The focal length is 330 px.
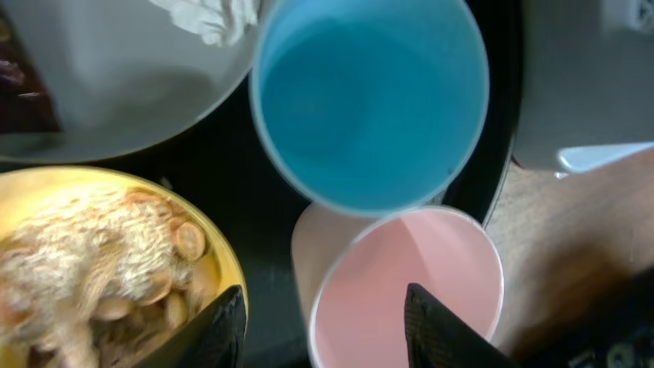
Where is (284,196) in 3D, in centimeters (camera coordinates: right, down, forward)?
(-2.4, 0.7, 18.6)

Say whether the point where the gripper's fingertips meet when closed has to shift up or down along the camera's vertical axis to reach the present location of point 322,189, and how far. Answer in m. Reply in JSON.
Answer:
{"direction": "up", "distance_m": 0.032}

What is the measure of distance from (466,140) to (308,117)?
3.52 inches

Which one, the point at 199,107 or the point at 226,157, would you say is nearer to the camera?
the point at 199,107

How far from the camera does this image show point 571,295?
274 mm

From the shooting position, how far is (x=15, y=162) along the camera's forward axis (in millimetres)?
136

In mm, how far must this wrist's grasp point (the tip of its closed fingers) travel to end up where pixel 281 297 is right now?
109

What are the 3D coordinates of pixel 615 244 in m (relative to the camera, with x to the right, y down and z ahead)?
(0.245, 0.051, 0.280)

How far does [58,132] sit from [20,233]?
4.7cm

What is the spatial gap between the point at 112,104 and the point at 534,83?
226 millimetres

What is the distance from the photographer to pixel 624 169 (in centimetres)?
26.9

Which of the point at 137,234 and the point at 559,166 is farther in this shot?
the point at 559,166

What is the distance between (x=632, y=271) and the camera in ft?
0.96

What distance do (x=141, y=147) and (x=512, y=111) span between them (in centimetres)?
20.3

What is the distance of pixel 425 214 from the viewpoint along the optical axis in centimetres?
12.6

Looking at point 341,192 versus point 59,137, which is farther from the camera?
point 59,137

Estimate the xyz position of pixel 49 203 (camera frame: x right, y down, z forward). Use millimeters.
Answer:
(-121, 8, 142)

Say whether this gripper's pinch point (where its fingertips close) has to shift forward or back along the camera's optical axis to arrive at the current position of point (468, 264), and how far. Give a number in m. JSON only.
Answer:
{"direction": "forward", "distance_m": 0.039}

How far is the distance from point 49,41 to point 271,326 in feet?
0.59

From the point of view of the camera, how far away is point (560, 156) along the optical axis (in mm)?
201

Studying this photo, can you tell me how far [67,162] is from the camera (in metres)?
0.14

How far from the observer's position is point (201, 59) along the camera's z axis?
156 millimetres

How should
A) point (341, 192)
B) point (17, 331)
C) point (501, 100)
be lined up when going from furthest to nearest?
point (501, 100), point (17, 331), point (341, 192)

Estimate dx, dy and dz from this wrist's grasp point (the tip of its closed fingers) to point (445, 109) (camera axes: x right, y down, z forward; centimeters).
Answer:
(4.3, -6.1, 2.4)

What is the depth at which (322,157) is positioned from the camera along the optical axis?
178 millimetres

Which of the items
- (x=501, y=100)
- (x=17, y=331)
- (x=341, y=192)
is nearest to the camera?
(x=341, y=192)

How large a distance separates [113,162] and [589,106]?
242 mm
